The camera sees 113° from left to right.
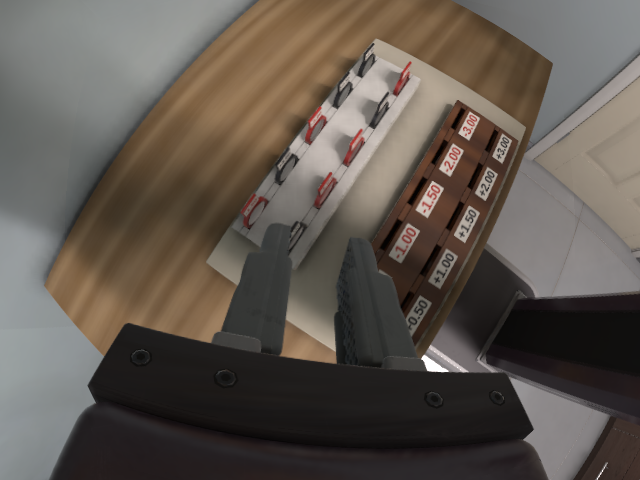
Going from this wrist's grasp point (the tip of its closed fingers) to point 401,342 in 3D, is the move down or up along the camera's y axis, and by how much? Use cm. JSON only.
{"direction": "down", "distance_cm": 2.2}

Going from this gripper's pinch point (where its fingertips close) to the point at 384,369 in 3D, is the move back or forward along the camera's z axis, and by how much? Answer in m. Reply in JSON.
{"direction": "back", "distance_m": 0.086}

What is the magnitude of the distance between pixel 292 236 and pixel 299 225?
0.042ft

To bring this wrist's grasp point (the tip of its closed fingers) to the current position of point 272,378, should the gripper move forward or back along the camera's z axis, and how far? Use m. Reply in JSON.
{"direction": "back", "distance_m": 0.094}

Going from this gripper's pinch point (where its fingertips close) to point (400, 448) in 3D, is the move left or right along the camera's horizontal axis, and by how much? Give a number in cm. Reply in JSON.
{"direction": "right", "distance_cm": 1.8}

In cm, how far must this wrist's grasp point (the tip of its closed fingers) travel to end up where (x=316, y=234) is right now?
19.7

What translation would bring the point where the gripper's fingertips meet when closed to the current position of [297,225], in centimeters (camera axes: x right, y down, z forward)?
(-1.9, -2.2, 16.0)

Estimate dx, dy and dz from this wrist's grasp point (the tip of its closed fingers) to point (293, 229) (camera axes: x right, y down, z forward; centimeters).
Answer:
(-2.3, -1.8, 15.7)

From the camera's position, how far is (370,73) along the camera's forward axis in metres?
0.384

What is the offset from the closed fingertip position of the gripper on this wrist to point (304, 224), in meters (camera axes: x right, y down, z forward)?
(-0.014, -0.024, 0.184)

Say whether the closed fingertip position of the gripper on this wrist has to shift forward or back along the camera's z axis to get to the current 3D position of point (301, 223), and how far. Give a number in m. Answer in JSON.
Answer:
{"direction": "forward", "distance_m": 0.181}

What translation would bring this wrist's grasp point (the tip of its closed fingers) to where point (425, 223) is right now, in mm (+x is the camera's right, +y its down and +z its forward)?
(119, -26, 192)

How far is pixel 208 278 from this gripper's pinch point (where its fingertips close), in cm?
25.7

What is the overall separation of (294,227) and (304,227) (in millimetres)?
38

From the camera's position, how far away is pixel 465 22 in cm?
43.4

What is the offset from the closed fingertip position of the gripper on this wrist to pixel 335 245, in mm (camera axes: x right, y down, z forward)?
(20, -2, 212)

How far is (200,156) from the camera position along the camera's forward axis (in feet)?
1.309

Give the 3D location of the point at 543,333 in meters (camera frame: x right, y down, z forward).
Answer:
(0.556, 0.233, 0.652)

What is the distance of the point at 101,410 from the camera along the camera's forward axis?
4.1 centimetres

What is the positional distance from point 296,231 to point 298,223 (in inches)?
0.60
